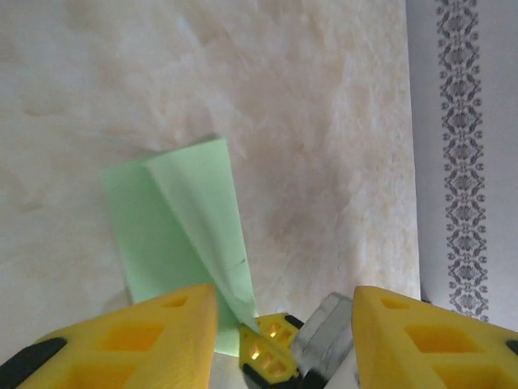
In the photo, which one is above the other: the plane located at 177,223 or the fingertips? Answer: the plane located at 177,223
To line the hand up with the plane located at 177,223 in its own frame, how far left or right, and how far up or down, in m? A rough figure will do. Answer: left: 0.07 m, then down: 0.06 m
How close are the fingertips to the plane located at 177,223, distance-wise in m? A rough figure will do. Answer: 0.16 m
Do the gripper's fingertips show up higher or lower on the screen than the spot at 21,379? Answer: higher
